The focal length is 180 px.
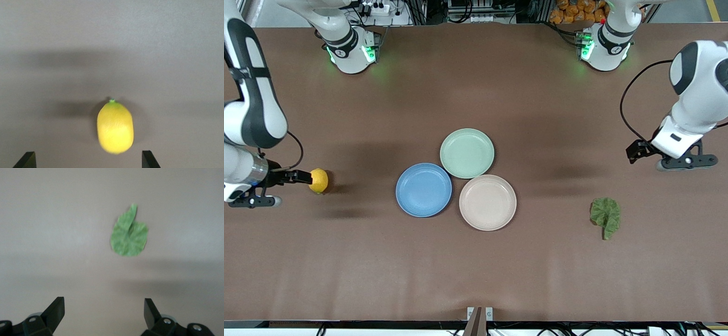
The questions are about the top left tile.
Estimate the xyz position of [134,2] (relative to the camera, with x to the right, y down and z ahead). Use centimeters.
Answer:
(3.5, -12.7, 28.5)

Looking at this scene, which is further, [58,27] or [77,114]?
[77,114]

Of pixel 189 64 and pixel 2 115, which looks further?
pixel 2 115

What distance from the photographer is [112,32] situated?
29.5 cm

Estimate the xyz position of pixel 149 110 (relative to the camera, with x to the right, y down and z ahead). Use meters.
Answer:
(0.066, 0.046, 0.322)

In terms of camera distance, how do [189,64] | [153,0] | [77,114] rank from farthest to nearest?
[77,114], [189,64], [153,0]

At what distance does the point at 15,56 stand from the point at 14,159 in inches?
8.18

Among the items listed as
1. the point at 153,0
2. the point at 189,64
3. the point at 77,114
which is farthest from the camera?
the point at 77,114

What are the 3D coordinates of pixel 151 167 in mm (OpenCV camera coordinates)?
(26, 56, 120)

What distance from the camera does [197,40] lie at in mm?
297

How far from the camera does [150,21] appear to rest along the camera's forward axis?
0.291 meters

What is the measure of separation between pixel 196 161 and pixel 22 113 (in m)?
0.340

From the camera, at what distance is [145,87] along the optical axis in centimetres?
31.3

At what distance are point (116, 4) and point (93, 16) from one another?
0.041 m

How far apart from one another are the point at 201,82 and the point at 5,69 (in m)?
0.340

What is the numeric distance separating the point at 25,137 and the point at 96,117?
0.145 metres

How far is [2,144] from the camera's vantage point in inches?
13.37

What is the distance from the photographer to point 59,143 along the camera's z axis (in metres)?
0.337

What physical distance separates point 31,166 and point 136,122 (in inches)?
8.69

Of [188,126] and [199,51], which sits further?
[188,126]

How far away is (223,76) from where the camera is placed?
30.8 centimetres

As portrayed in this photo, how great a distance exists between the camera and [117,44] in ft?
0.979

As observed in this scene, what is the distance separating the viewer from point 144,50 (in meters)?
0.300
